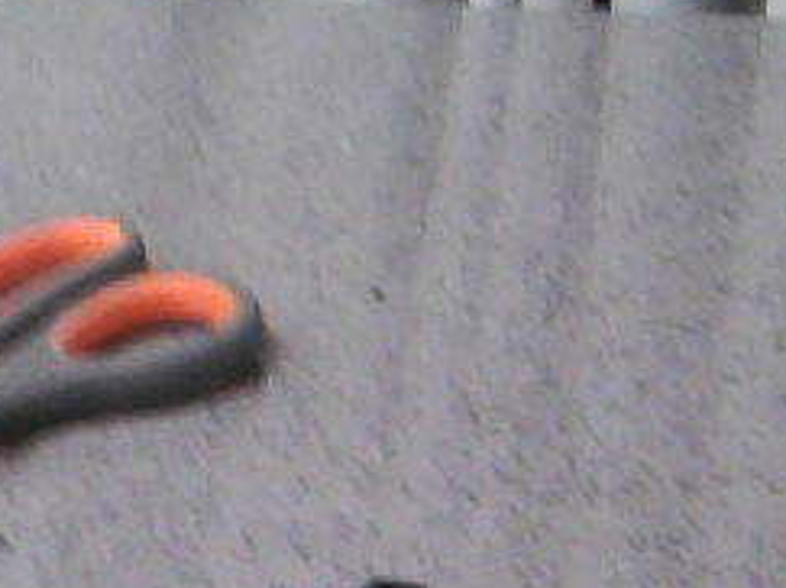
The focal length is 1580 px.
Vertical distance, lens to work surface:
16 cm
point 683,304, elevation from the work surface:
0 cm
